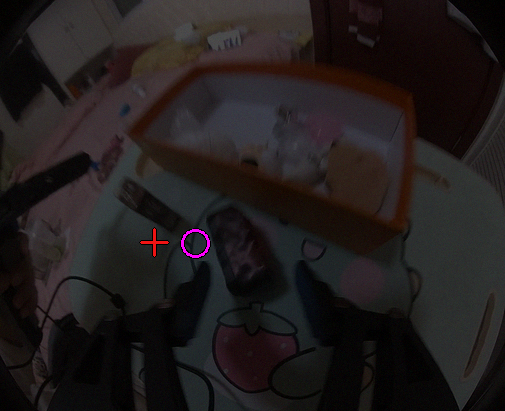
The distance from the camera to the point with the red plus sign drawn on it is 168 mm.
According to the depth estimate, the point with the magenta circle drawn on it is 159 mm from the camera.
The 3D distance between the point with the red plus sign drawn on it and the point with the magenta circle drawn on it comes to 47 mm.
